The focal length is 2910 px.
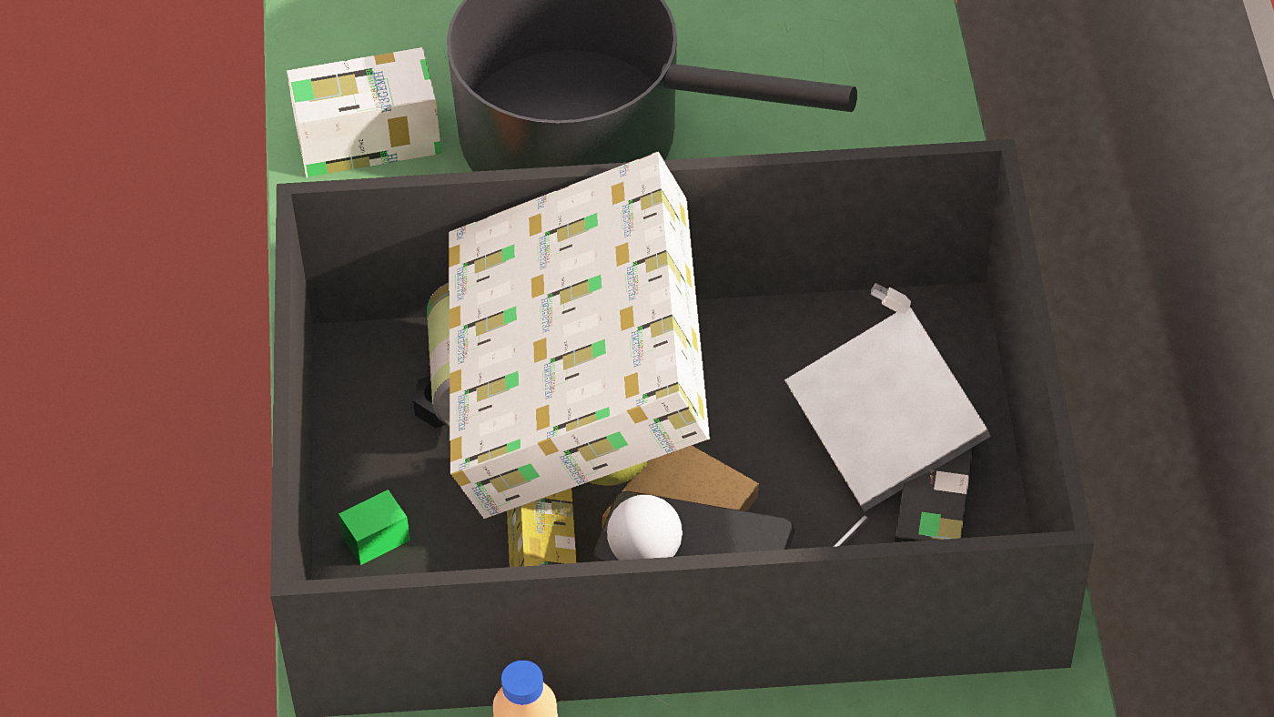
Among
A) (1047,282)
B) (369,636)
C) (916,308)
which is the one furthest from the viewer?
(1047,282)

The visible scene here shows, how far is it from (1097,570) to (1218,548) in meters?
0.51

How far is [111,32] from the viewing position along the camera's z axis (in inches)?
148.92

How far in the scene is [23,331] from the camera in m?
3.48

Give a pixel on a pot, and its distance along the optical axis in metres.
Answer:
(585, 80), 2.648 metres

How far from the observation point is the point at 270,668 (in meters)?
3.18

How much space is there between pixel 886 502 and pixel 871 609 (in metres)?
0.20

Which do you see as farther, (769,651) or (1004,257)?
(1004,257)

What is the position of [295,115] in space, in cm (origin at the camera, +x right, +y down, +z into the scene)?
(-30.0, -21.4, 256.1)

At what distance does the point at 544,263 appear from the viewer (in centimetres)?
229.6

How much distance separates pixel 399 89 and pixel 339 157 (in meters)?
0.08

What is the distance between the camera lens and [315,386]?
7.997ft

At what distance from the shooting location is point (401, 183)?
2353 millimetres

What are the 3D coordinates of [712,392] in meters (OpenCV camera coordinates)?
(0.063, 0.028, 2.426)

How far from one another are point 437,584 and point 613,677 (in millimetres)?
188

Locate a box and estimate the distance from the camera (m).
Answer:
(887,408), 2.349 m

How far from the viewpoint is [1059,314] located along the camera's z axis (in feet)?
9.68

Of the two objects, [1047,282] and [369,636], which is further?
[1047,282]

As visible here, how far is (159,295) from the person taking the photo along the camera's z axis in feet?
11.51
